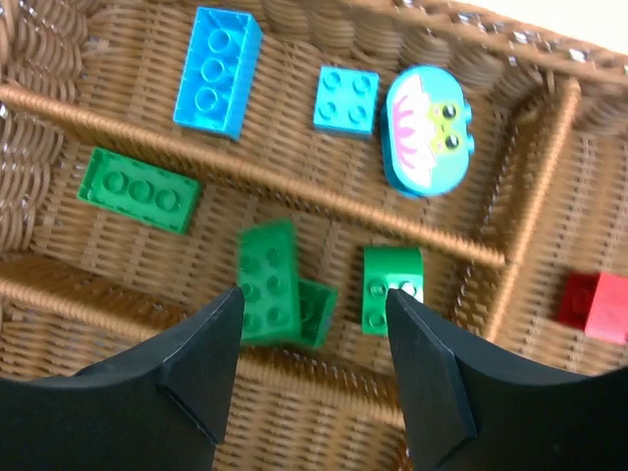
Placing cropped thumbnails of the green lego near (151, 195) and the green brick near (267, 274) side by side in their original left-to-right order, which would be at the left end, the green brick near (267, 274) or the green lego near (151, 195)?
The green lego
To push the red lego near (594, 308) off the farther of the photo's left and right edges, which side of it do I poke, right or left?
Right
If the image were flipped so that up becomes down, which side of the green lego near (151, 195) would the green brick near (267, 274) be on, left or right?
Right
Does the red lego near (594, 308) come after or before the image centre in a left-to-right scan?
After
